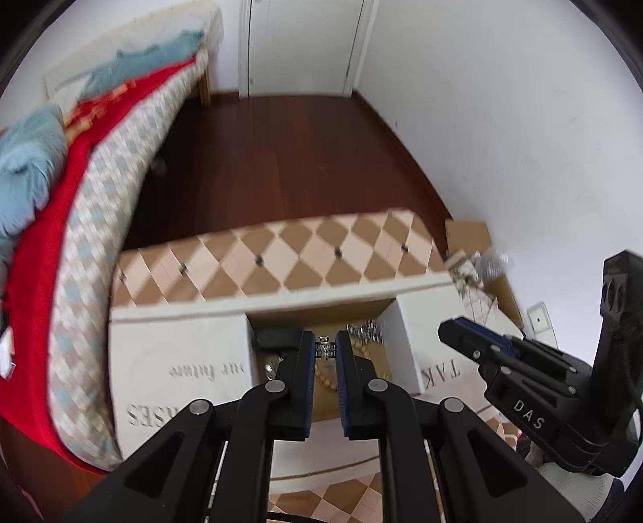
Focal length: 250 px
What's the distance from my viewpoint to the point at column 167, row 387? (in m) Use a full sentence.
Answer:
From the viewpoint of this photo, the point at column 167, row 387 is 0.248 metres away.
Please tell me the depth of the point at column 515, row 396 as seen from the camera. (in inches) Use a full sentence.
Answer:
The estimated depth of the point at column 515, row 396 from the camera is 3.1 inches.
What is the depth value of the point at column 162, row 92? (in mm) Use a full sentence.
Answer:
In this image, the depth of the point at column 162, row 92 is roughly 617 millimetres.
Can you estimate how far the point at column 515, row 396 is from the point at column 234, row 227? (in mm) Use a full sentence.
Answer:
The point at column 515, row 396 lies at a distance from the point at column 234, row 227 of about 975 millimetres.
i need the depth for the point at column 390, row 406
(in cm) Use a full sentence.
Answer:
In camera coordinates, the point at column 390, row 406 has a depth of 6.2 centimetres.
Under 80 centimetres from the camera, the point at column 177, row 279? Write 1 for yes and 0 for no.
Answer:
1
